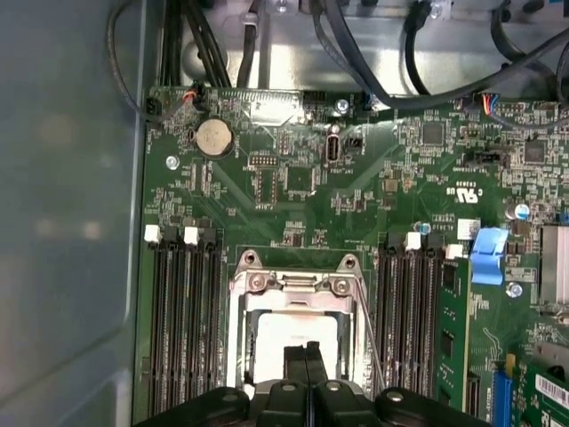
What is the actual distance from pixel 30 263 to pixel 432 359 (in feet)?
0.635

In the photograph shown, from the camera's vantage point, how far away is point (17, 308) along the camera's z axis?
0.113 metres

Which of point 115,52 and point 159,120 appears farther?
point 159,120

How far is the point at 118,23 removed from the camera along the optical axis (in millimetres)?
168

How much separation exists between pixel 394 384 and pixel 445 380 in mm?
28

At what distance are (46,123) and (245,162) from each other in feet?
0.323

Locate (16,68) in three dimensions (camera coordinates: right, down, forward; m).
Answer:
(-0.083, -0.046, 0.109)

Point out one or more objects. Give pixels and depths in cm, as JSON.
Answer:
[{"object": "thin locking lever", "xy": [372, 341], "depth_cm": 19.4}, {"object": "cpu cover", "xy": [294, 301], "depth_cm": 19.0}]

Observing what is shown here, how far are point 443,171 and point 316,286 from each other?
3.80 inches

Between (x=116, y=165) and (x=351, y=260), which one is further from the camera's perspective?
(x=351, y=260)

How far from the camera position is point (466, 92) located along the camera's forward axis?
189 millimetres

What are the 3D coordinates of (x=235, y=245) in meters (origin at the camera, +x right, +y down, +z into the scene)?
(-0.027, 0.016, 0.198)

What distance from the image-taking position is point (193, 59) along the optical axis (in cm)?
21.6

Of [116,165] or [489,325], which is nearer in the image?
[116,165]

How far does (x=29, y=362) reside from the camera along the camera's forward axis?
11.9cm

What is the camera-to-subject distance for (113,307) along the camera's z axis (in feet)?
0.581

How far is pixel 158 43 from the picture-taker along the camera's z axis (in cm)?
21.4

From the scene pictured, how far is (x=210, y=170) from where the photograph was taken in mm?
199
